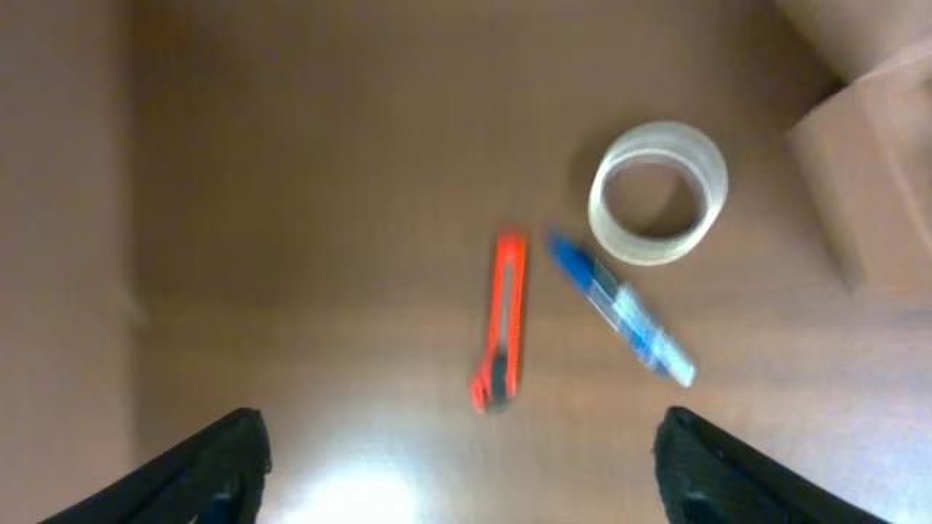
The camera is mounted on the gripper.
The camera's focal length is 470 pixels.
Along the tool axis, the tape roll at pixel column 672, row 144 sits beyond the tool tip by 31.2 cm.
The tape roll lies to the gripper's right.
